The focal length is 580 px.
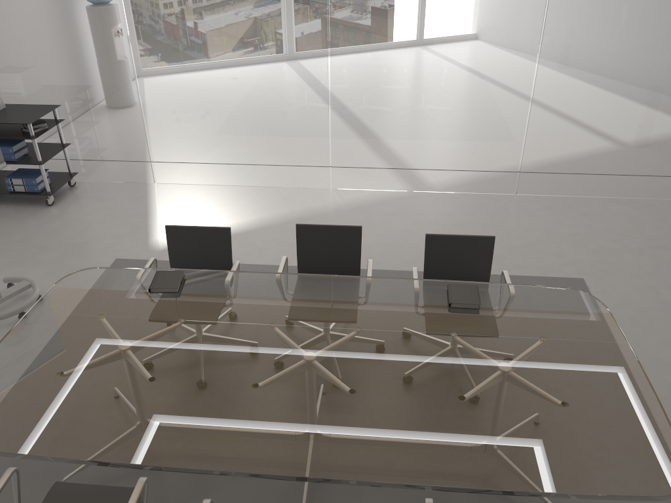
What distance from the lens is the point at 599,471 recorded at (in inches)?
85.2

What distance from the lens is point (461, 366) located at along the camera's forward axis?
8.73 feet

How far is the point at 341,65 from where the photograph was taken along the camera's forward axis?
5.37 metres

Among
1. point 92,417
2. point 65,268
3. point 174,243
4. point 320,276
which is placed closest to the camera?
point 92,417

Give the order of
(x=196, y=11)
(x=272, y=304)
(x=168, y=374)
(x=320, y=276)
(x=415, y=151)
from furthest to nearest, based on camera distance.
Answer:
(x=415, y=151) → (x=196, y=11) → (x=320, y=276) → (x=272, y=304) → (x=168, y=374)

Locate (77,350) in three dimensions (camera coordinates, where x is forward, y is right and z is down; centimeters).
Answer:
(278, -123, 47)

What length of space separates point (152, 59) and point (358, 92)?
197cm

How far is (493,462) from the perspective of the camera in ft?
7.23

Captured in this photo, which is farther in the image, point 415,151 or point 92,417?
point 415,151

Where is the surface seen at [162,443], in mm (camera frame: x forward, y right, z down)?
(2296, -682, 757)

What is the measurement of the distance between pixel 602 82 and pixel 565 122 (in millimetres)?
460

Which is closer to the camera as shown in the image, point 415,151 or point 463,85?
point 463,85

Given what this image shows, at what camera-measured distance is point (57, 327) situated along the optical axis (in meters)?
2.93

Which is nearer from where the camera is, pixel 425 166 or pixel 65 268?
pixel 65 268

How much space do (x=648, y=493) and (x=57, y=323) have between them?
2.72m

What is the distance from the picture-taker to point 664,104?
5290mm

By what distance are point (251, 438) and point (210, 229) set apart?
1678 millimetres

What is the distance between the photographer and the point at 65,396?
2518 millimetres

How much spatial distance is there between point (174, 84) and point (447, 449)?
4566 mm

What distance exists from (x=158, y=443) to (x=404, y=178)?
414 centimetres

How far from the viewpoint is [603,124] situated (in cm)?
544

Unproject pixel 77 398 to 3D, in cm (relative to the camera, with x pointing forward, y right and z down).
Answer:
(251, -111, 63)

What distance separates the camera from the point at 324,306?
10.0 feet
